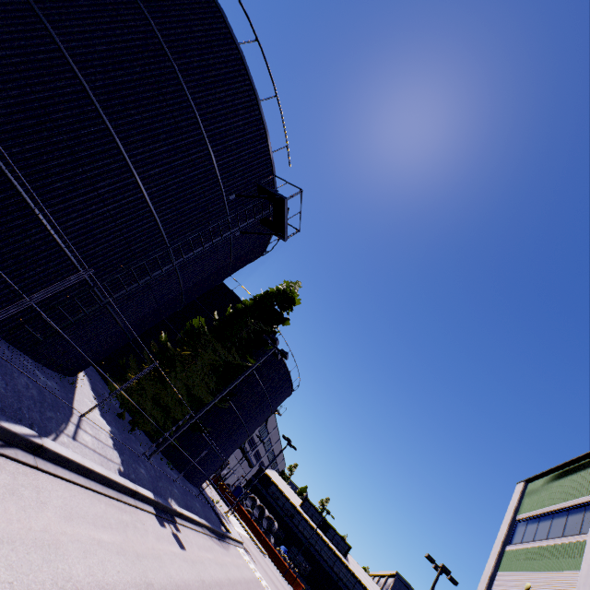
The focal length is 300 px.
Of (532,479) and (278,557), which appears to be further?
(278,557)

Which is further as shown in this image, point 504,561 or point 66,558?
point 504,561

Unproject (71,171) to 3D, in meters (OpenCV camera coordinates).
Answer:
(-6.87, -3.78, 9.07)

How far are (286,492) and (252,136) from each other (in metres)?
62.8

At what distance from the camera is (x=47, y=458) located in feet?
22.4

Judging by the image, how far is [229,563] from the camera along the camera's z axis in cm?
1673

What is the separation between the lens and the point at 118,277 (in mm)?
10898

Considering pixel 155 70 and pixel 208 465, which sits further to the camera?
pixel 208 465

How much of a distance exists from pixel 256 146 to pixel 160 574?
15316 mm

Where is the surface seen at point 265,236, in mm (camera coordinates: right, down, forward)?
(-1706, -3439, 17328)

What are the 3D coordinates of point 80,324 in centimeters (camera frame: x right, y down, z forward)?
(-821, 111, 1130)

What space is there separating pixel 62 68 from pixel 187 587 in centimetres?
1600

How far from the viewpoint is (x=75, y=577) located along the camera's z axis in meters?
5.05

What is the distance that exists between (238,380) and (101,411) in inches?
300

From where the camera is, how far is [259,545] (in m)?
41.2

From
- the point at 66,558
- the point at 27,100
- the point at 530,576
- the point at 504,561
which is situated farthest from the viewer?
the point at 504,561

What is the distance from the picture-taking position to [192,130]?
36.6 feet

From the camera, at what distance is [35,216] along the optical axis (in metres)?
8.77

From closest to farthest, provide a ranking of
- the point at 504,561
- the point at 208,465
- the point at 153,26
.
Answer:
the point at 153,26 < the point at 504,561 < the point at 208,465

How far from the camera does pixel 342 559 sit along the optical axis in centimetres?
4866

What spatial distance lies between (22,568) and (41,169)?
9421 mm

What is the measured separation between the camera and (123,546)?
24.1 ft

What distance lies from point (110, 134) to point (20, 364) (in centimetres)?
787
